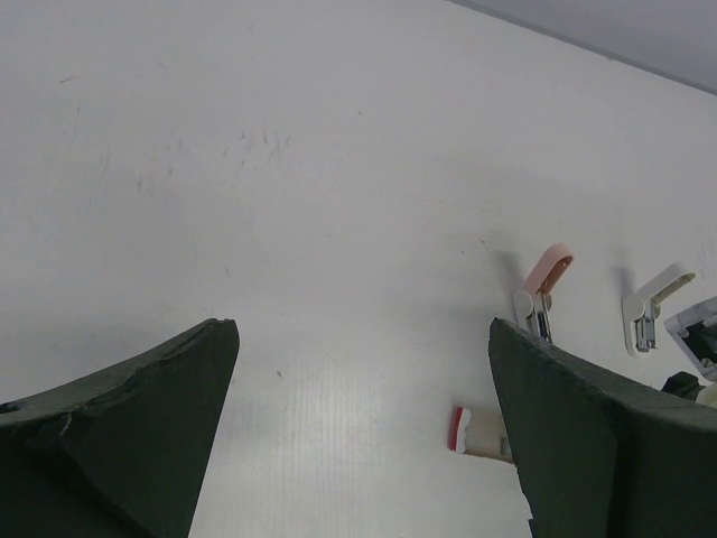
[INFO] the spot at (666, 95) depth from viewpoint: 23.7 inches.
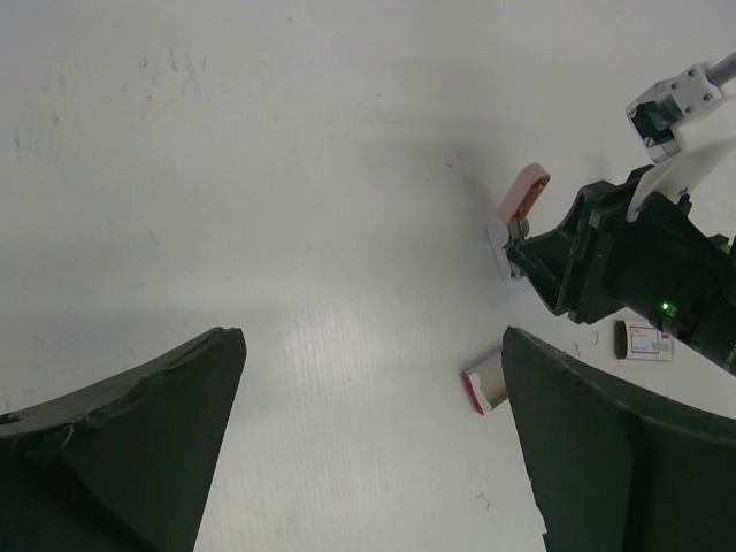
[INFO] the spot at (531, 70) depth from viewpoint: 17.6 inches.
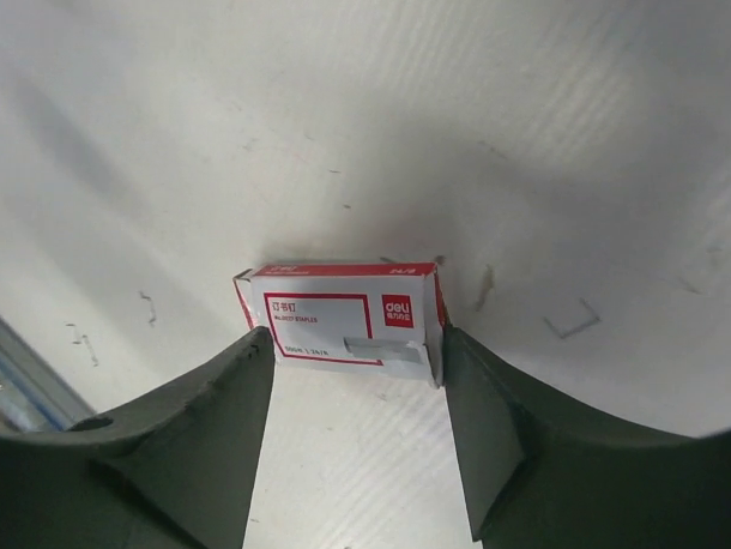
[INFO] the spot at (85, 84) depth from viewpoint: 7.8 inches.
